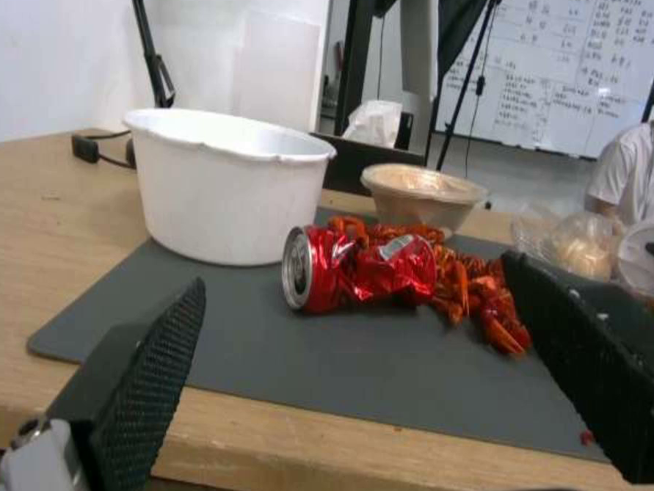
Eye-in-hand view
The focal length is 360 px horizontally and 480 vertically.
Q: From the crushed red can at pixel (357, 267), how far is pixel (54, 297)? Measure in metres. Leave out the unit.
A: 0.231
Q: distance from camera to the crushed red can at pixel (357, 267)? Measure in metres. Leave out the unit.
A: 0.300
Q: Next, the distance between pixel (384, 428) and pixel (310, 9). Measure in metres. Leave out the unit.
A: 0.678
Q: Report the depth value at pixel (293, 114). Measure in metres. Leave out the unit.
A: 0.728
Q: Pixel (518, 28) is how far from pixel (131, 258)? Measure in metres. Leave out the unit.
A: 2.665
Q: Tell me if pixel (518, 28) is beyond 3 m from the camera. Return a boolean.
A: False
Q: Relative to the camera, is pixel (132, 454) nearer than pixel (54, 297)? Return a boolean.
A: True
